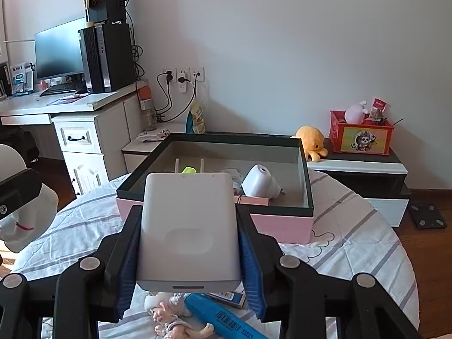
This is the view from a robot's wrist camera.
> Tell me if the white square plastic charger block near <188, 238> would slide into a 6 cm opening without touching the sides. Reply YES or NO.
YES.
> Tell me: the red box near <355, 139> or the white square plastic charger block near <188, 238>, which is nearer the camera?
white square plastic charger block
